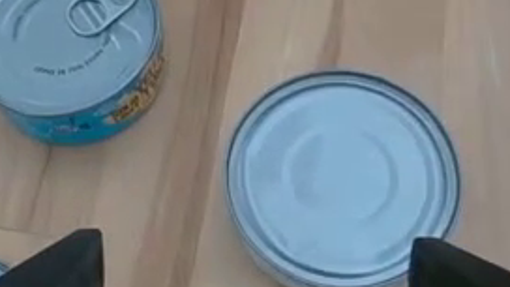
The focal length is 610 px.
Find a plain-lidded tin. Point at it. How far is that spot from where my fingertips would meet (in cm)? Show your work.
Where the fingertips would meet: at (266, 258), depth: about 10.9 cm
Plain-lidded tin: at (342, 181), depth: about 22.4 cm
Ahead = object depth - fingertip depth = 22.4 - 10.9 = 11.5 cm
Right of the fingertips: about 3.9 cm
Down from the fingertips: about -0.9 cm
Total distance = sqrt(ahead^2 + right^2 + down^2) = sqrt(11.5^2 + 3.9^2 + (-0.9)^2) = 12.2 cm
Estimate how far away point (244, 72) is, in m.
0.279
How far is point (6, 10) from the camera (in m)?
0.264
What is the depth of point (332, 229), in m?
0.217
